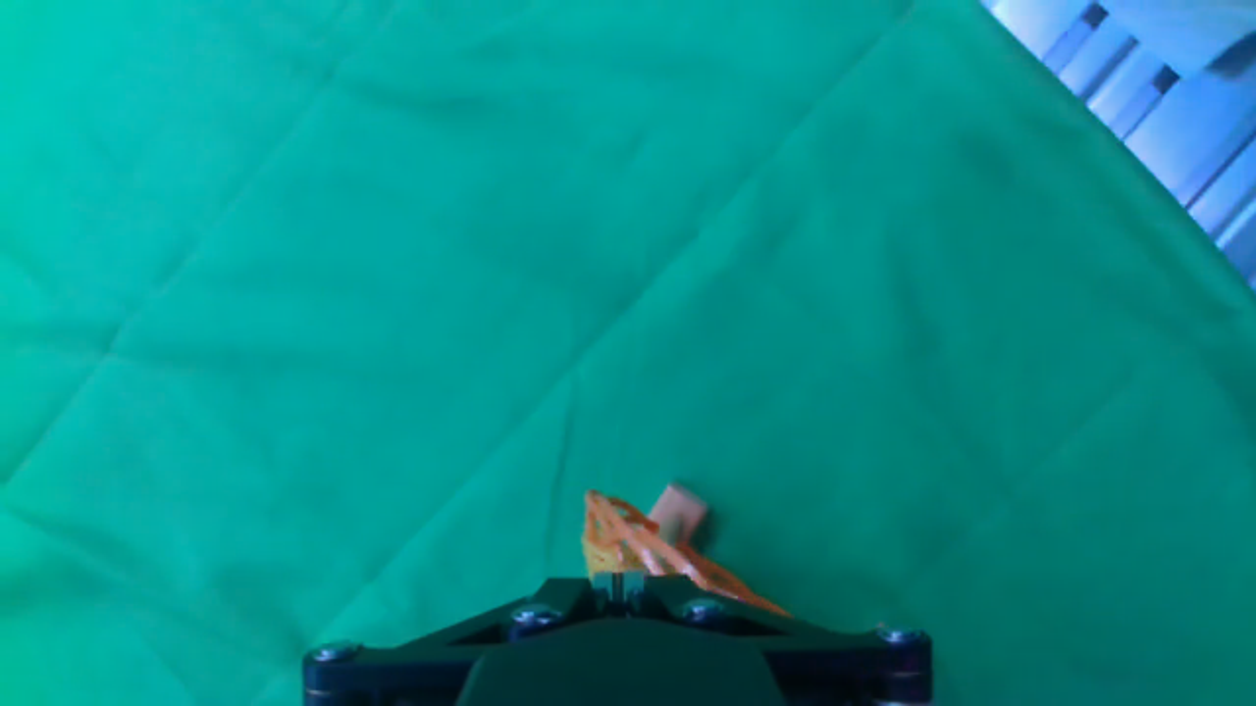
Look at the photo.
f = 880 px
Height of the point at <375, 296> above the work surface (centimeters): 0.0
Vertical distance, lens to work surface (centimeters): 41.3
